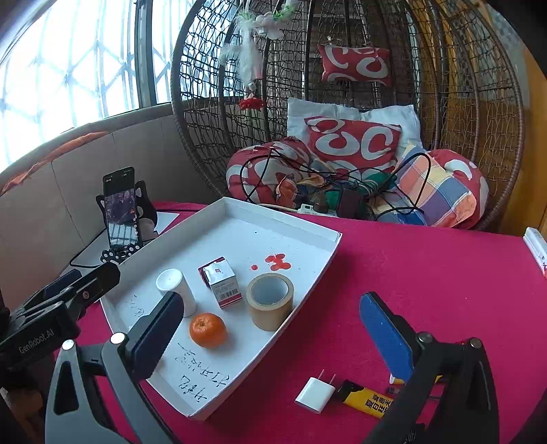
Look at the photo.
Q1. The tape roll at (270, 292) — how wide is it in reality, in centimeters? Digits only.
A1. 4.6

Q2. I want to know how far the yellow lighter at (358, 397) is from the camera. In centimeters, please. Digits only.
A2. 13.8

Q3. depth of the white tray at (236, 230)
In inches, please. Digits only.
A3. 15.4

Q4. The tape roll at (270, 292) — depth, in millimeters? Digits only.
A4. 223

